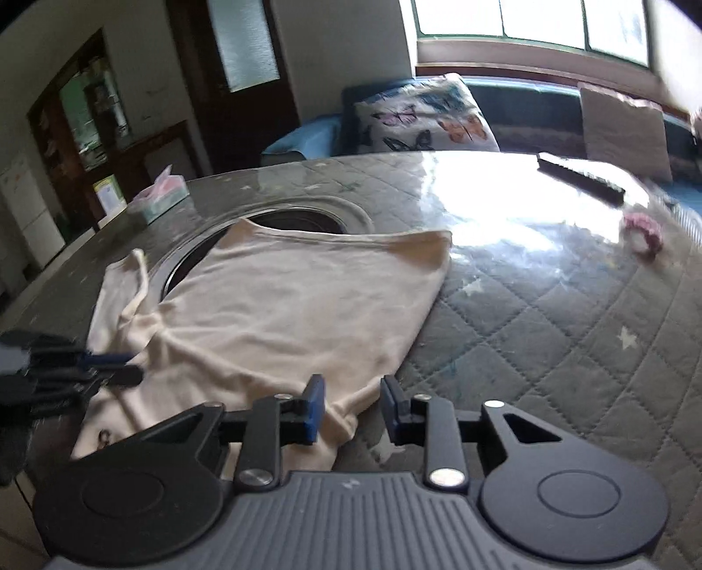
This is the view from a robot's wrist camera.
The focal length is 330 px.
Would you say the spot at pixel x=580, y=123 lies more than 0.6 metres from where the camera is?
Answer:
yes
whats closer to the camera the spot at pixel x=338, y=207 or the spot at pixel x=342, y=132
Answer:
spot at pixel x=338, y=207
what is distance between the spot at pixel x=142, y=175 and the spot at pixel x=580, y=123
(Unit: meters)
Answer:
3.41
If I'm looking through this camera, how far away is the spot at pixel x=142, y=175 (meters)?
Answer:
2.40
